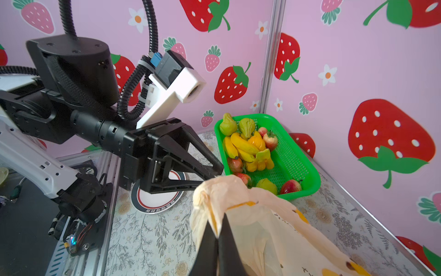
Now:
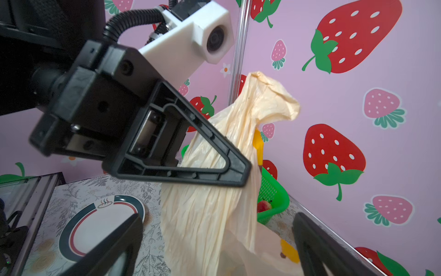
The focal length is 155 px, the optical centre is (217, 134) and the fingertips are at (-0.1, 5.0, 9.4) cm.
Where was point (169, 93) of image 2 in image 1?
[163, 150]
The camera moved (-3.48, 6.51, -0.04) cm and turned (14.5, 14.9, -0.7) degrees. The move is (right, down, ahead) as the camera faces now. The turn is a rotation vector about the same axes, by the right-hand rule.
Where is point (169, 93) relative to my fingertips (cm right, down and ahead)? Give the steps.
Same point in image 1: (163, 150)
Lens distortion: small
Without the rotation = (163, 150) rotated by (-14.5, -14.9, 0.7) degrees = (106, 196)
Disparity in y = 196 - 93 = 103 px
Pixels from centre = 196 - 134 = 62 px
Depth = (focal length * move down - pixels from centre * move ahead) / disparity = (155 * 6.51 - 62 * (-0.04)) / 103 = (1009.05 - (-2.48)) / 103 = 1011.53 / 103 = 9.8 cm
Right of the camera ~ -3.1 cm
Down from the camera ~ -2.4 cm
Offset = (right, down, depth) - fingertips = (-3.1, -2.4, 9.8) - (-0.1, 5.0, 9.4) = (-3.0, -7.4, 0.4) cm
If I closed now, would that point be between the fingertips? no
